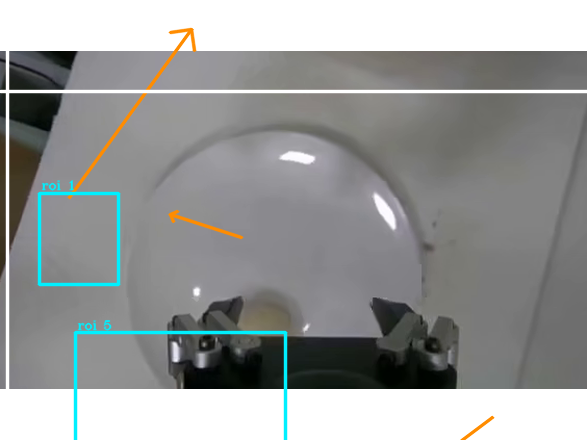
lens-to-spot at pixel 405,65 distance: 40 centimetres
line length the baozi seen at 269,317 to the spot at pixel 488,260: 27 centimetres
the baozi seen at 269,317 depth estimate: 37 centimetres
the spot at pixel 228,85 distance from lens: 39 centimetres
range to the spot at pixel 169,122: 38 centimetres
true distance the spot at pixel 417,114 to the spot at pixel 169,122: 29 centimetres
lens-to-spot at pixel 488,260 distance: 40 centimetres
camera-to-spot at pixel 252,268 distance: 38 centimetres
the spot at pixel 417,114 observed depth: 40 centimetres
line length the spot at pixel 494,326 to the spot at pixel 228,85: 42 centimetres
